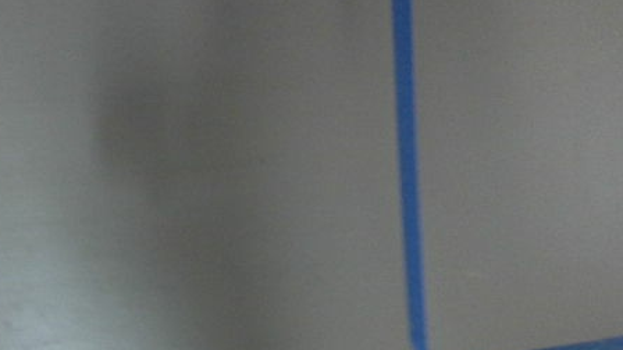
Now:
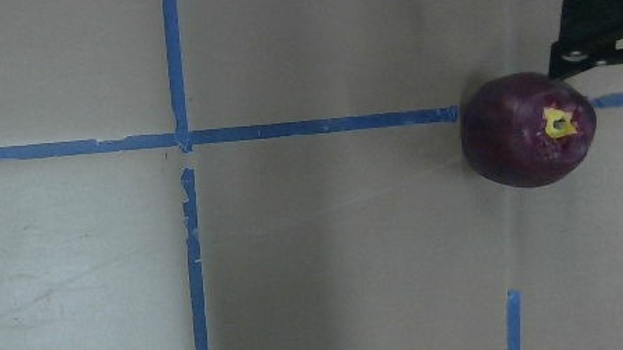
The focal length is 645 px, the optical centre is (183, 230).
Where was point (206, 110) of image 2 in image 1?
[448, 337]
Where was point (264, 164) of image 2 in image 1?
out of view
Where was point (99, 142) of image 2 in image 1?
out of view
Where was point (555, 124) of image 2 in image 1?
out of view
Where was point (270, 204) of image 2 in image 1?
out of view
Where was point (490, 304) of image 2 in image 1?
out of view
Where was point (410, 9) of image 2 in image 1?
out of view
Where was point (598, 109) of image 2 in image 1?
out of view
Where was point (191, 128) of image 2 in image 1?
out of view
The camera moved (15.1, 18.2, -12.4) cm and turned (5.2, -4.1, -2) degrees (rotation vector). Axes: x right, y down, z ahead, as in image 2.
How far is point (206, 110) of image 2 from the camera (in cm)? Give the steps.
Same point in image 1: (448, 337)
Lens distortion: small
Without the rotation = (448, 337) rotated by (-5.2, 4.1, 2) degrees = (505, 414)
Disparity in y = 414 − 110 = 304 px
Pixels from centre = 414 − 230 = 184 px
Depth = (focal length × move down − pixels from centre × move ahead) / disparity = (645 × 18.2 − 184 × (-12.4)) / 304 = (11739 − (-2281.6)) / 304 = 14020.6 / 304 = 46.1 cm
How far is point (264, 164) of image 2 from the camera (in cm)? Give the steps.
Same point in image 1: out of view, so can't triangulate
Depth ≈ 46.8 cm
